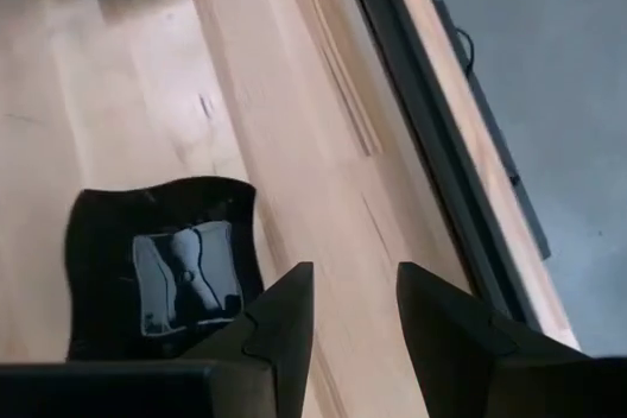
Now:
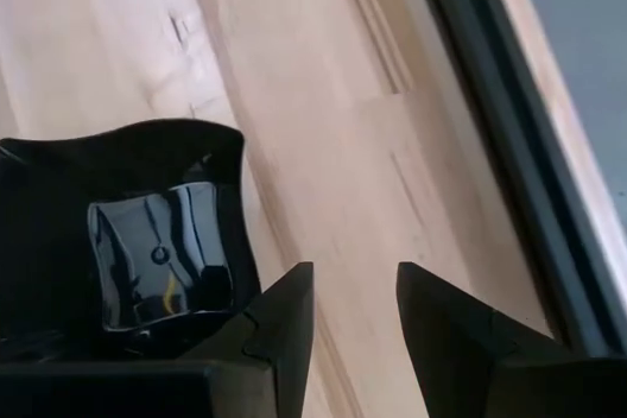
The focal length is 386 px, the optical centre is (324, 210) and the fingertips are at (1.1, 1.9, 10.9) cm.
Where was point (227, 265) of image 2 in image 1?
[239, 285]
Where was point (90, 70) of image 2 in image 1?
[139, 136]
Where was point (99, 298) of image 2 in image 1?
[139, 309]
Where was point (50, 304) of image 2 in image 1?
[105, 314]
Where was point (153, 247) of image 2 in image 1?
[182, 270]
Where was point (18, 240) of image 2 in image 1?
[85, 264]
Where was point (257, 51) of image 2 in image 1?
[264, 124]
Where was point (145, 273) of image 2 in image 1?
[174, 290]
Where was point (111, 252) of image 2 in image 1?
[149, 273]
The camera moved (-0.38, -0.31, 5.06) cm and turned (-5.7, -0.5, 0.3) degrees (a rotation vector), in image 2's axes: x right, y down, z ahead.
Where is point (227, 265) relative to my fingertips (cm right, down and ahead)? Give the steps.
Same point in image 1: (239, 285)
Lens distortion: small
Corrected for the turn = (239, 285) rotated by (5.7, 0.5, -0.3) degrees = (244, 246)
Shift in y = 246 - 265 = -19 px
Pixels from centre = 246 - 210 = 36 px
Depth = (focal length * move down - pixels from centre * move ahead) / shift = (386 * (-0.31) - 36 * 5.06) / (-19) = (-119.66 - 182.16) / (-19) = -301.82 / (-19) = 15.9 cm
Right of the camera = (x - centre x) * depth / focal length = (227 - 324) * 15.9 / 386 = -4.0 cm
Down from the camera = (y - centre y) * depth / focal length = (265 - 210) * 15.9 / 386 = 2.3 cm
From the fingertips = (right, down, depth) - fingertips = (-4.0, 2.3, 15.9) - (1.1, 1.9, 10.9) = (-5.1, 0.4, 5.0) cm
If I closed now, would that point be between the fingertips? no
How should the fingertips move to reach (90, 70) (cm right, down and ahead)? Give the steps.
Same point in image 1: (139, 136)
Lens distortion: small
Corrected for the turn = (139, 136) rotated by (5.7, 0.5, -0.3) degrees = (138, 97)
Shift in x = 138 - 90 = 48 px
Pixels from centre = 138 - 324 = -186 px
Depth = (focal length * move right - pixels from centre * move ahead) / shift = (386 * (-0.38) - (-186) * 5.06) / 48 = (-146.68 - (-941.16)) / 48 = 794.48 / 48 = 16.6 cm
Right of the camera: about -10.2 cm
Down from the camera: about -6.1 cm
From the fingertips = (right, down, depth) - fingertips = (-10.2, -6.1, 16.6) - (1.1, 1.9, 10.9) = (-11.3, -8.0, 5.7) cm
If I closed now, would that point be between the fingertips? no
